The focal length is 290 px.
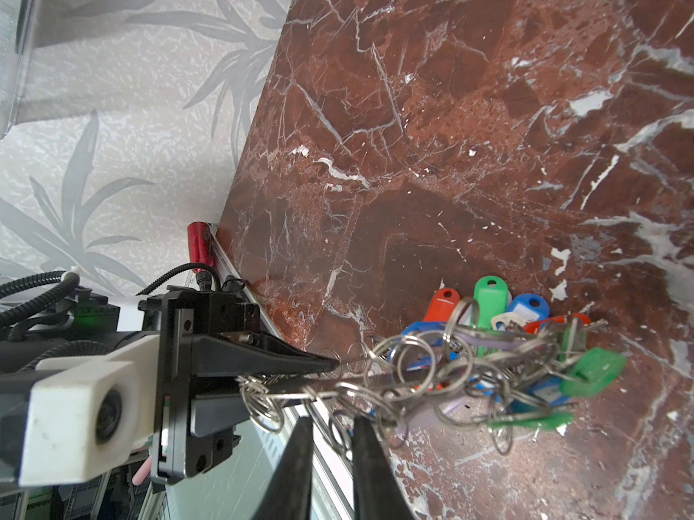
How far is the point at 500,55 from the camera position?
0.26 meters

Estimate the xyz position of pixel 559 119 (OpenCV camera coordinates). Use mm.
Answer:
(154, -96, 226)

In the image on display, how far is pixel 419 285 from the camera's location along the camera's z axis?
0.927 ft

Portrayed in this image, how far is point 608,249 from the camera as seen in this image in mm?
197

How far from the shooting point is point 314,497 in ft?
1.07

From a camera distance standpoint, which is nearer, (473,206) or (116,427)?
(116,427)

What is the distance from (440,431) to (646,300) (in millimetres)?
162

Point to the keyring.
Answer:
[481,337]

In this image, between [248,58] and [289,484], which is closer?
[289,484]

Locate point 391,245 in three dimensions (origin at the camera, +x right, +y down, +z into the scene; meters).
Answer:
(0.045, -0.013, 0.311)

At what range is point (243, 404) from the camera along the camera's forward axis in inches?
6.12

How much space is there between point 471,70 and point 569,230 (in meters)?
0.16

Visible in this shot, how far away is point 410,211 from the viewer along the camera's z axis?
302 millimetres

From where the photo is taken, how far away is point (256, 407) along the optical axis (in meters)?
0.15

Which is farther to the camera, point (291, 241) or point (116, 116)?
point (116, 116)

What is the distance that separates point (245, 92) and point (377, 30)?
1.245 ft

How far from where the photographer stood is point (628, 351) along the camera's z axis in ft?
0.60
